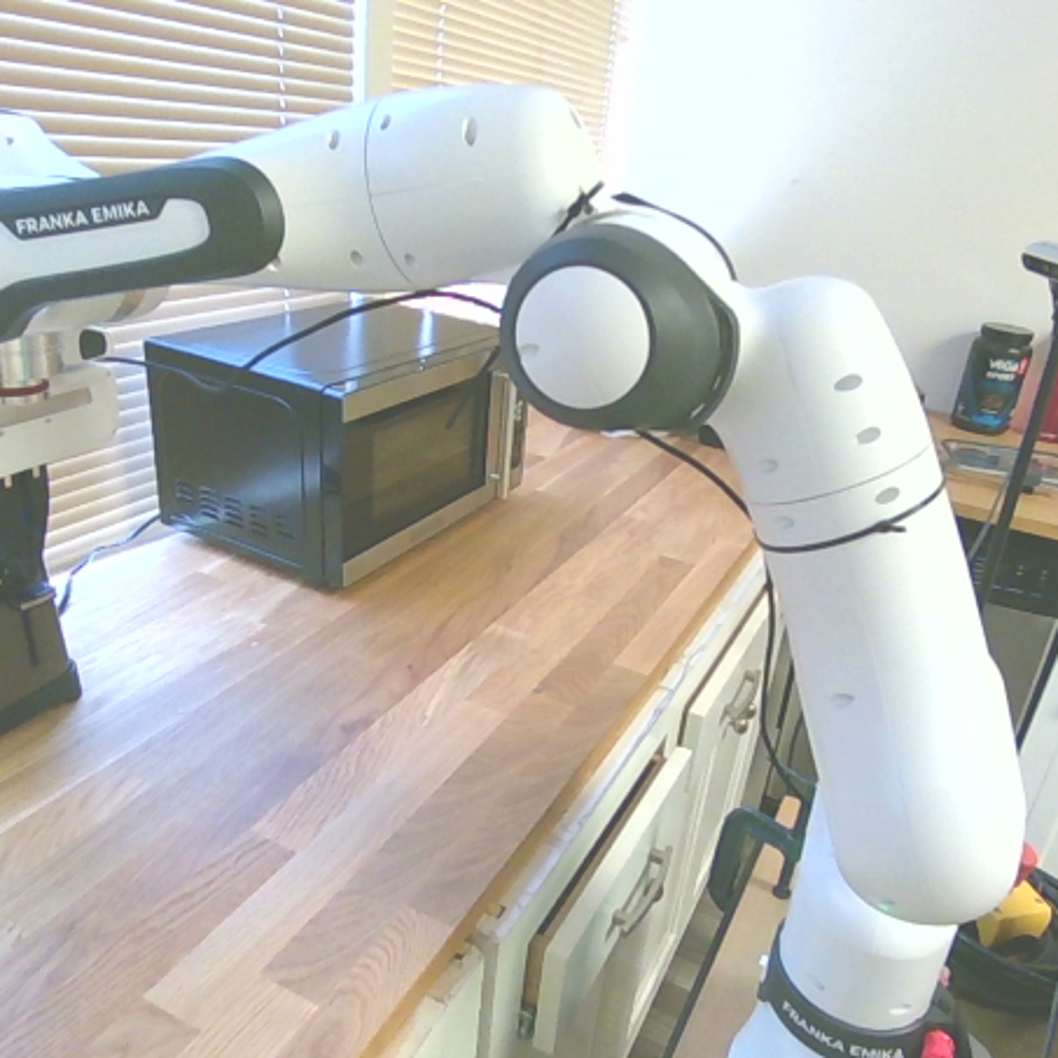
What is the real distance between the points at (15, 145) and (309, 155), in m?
0.250
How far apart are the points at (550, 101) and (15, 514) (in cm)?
53.4
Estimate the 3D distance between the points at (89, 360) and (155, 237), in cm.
29.2
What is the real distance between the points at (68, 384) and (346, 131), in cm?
38.3
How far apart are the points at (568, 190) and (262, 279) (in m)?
0.180
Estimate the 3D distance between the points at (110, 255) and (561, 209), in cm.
24.8
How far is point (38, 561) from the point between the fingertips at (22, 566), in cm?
1.3
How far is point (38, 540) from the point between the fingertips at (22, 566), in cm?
2.7
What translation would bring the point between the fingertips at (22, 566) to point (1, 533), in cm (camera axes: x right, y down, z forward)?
0.1, -2.6, -3.0
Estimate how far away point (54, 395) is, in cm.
72.3
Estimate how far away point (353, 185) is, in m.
0.492
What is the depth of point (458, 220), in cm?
49.1
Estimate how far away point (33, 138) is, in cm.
60.2
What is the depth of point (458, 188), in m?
0.482
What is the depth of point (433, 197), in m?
0.486
